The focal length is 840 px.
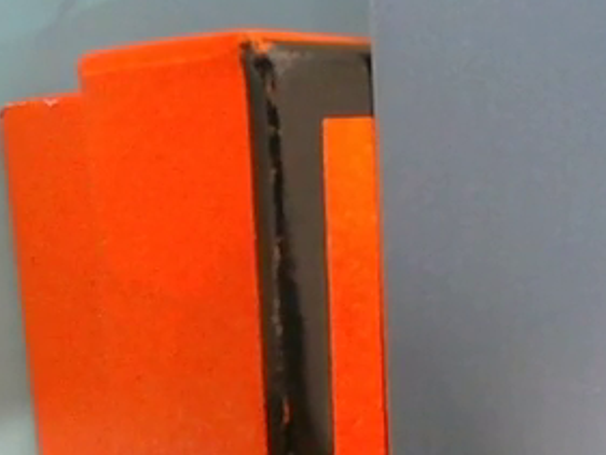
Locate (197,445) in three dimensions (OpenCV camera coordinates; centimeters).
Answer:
(-0.9, 1.9, 7.1)

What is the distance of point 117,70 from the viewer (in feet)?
0.241

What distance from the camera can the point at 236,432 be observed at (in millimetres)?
66

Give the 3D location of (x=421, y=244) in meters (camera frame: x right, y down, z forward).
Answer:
(0.010, 0.002, 0.069)

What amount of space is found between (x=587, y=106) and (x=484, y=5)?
17 millimetres

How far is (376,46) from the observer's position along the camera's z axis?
6.4cm

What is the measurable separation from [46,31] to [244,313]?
74 mm

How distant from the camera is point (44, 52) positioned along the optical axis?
12.1cm

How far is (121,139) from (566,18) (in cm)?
4.1

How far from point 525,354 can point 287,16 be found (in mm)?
84

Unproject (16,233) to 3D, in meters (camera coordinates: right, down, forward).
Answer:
(-0.039, 0.001, 0.115)

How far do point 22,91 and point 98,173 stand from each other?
0.155ft

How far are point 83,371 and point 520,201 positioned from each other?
0.055 metres

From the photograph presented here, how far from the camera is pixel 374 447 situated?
67 mm

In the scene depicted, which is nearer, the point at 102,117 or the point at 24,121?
the point at 102,117

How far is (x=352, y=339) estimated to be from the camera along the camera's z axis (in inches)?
2.56

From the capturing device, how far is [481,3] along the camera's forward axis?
0.233 feet

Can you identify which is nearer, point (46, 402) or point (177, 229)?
point (177, 229)

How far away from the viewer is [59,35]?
0.401 feet

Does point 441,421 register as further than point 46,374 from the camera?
No

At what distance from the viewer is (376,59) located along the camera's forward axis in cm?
6.5
